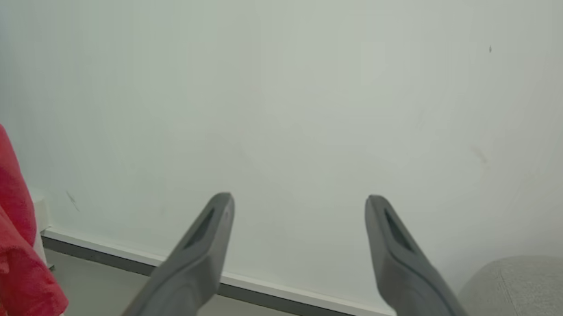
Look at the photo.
Prompt: Camera distance of the spot at (422, 154)?
A. 55.7 centimeters
B. 81.4 centimeters
Response: A.

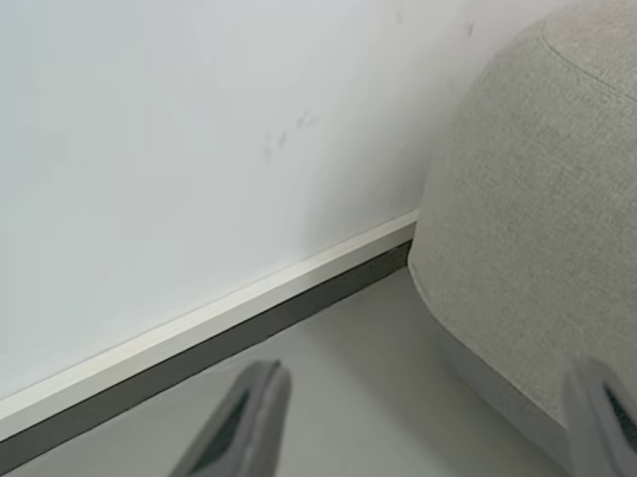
Prompt: Camera distance of the spot at (430, 243)?
A. 12.0 centimeters
B. 5.8 centimeters
C. 52.4 centimeters
D. 25.1 centimeters
Response: C.

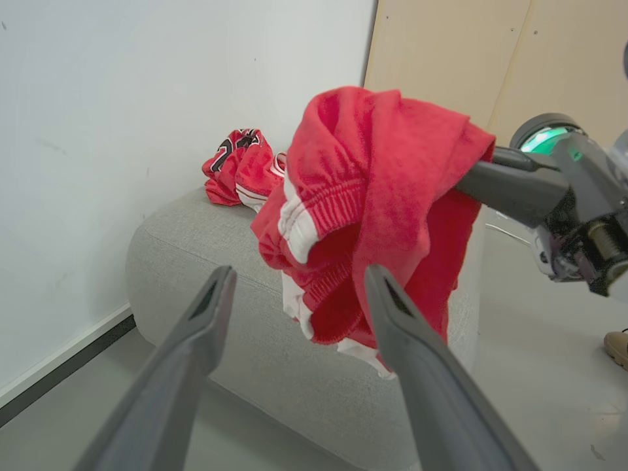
Prompt: Camera distance of the hanging red garment @ (383, 164)?
A. 13.4 centimeters
B. 59.9 centimeters
C. 28.3 centimeters
D. 6.3 centimeters
Response: A.

